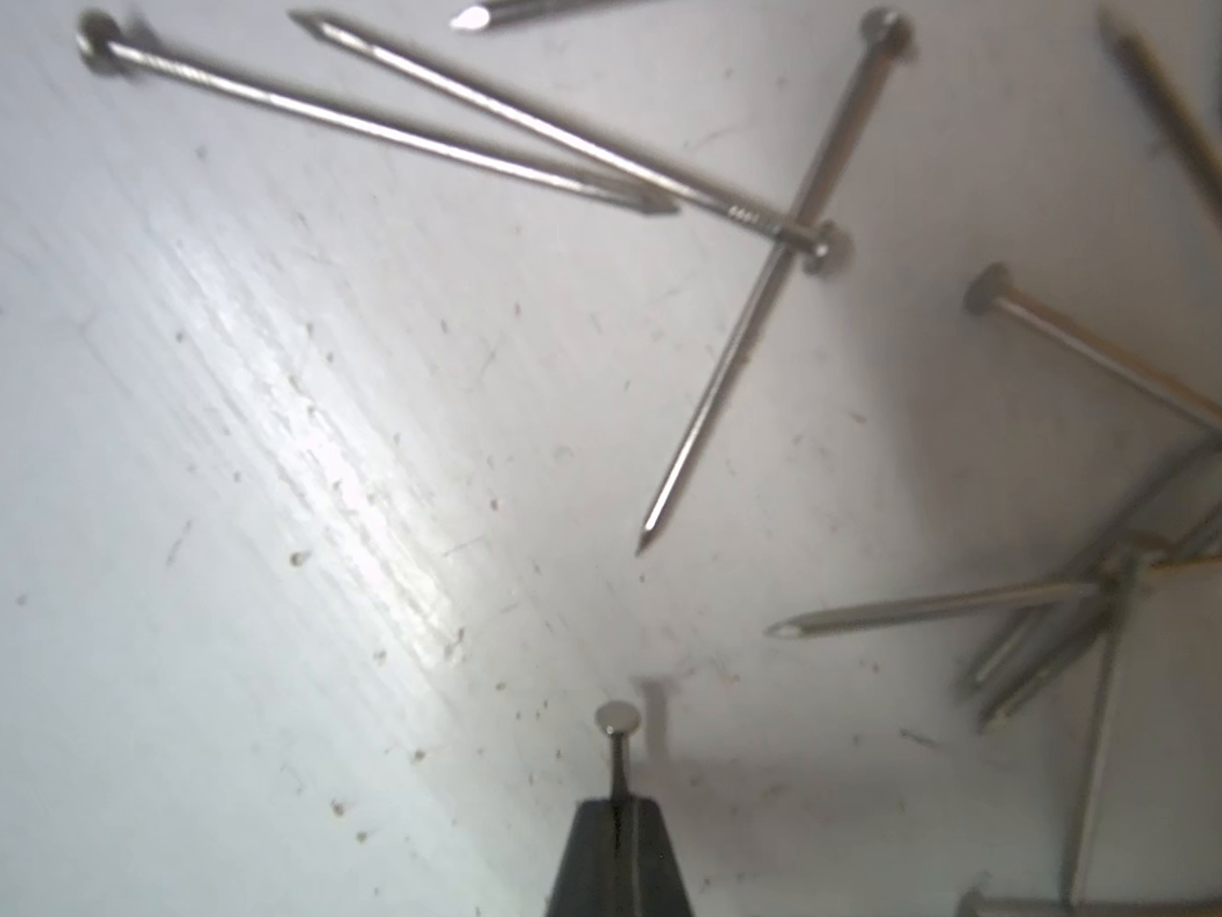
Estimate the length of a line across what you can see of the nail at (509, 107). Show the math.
Real span ≈ 7.5 cm
Endpoints: (293, 11), (828, 250)
Span in the image = √((828 − 293)² + (250 − 11)²) = 586 px
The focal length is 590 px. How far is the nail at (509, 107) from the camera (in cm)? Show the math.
Distance = focal length × real span ÷ span in the image = 590 × 7.5 ÷ 586 = 7.6 cm
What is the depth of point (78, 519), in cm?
8.7
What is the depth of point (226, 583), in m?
0.090
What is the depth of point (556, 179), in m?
0.078
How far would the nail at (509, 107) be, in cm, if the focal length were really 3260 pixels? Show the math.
Distance = focal length × real span ÷ span in the image = 3260 × 7.5 ÷ 586 = 41.7 cm
